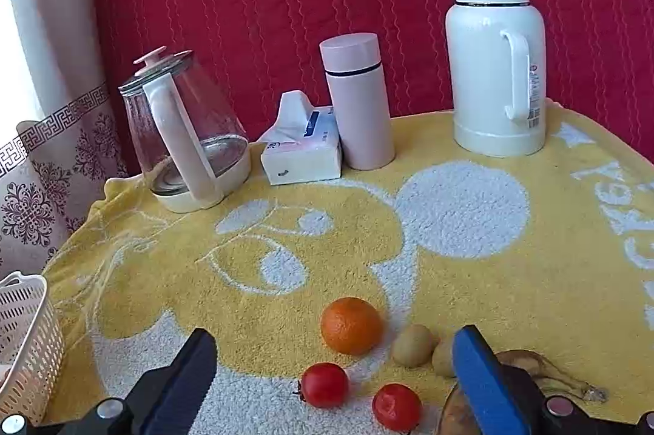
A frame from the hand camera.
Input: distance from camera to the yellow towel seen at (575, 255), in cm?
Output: The yellow towel seen at (575, 255) sits about 26.2 cm away.
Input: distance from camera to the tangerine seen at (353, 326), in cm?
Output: The tangerine seen at (353, 326) sits about 23.0 cm away.
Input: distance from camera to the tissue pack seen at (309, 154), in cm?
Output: The tissue pack seen at (309, 154) sits about 42.5 cm away.
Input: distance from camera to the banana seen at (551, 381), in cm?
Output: The banana seen at (551, 381) sits about 17.9 cm away.
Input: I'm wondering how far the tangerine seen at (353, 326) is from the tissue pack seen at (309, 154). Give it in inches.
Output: 9.8 in or so.
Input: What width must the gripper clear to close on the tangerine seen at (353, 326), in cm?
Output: I'd estimate 4.1 cm.
